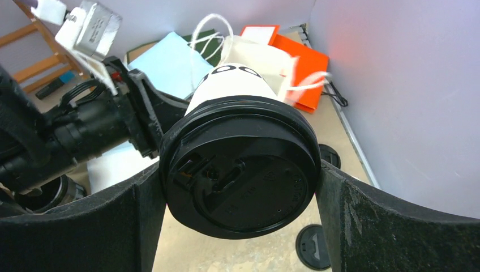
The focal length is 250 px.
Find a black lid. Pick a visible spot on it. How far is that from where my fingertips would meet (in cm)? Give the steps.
Where the fingertips would meet: pixel (241, 165), depth ≈ 15.0 cm
Black lid: pixel (240, 147), depth ≈ 10.7 cm
Ahead = object depth − fingertip depth = 10.7 − 15.0 = -4.3 cm
Right of the fingertips ≈ 0.0 cm
Down from the fingertips ≈ -1.2 cm
Distance = √(ahead² + right² + down²) = √((-4.3)² + 0.0² + (-1.2)²) = 4.5 cm
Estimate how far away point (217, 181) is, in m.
0.12
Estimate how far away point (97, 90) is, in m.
0.24
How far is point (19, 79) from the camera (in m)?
0.50
